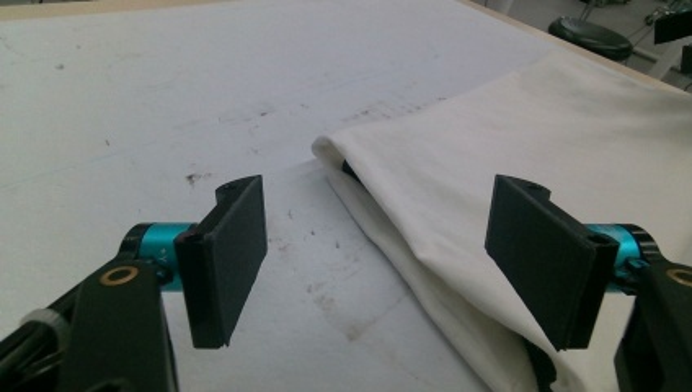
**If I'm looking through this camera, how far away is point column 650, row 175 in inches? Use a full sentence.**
Point column 650, row 175 sits 10.5 inches from the camera.

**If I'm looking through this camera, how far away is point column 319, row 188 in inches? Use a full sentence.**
Point column 319, row 188 sits 8.0 inches from the camera.

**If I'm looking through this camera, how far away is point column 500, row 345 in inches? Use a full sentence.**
Point column 500, row 345 sits 5.9 inches from the camera.

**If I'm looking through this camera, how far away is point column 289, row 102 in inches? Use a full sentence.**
Point column 289, row 102 sits 10.3 inches from the camera.

